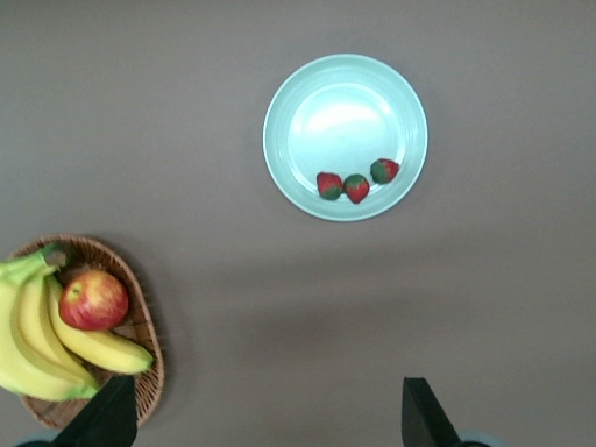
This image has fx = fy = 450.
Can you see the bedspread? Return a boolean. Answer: False
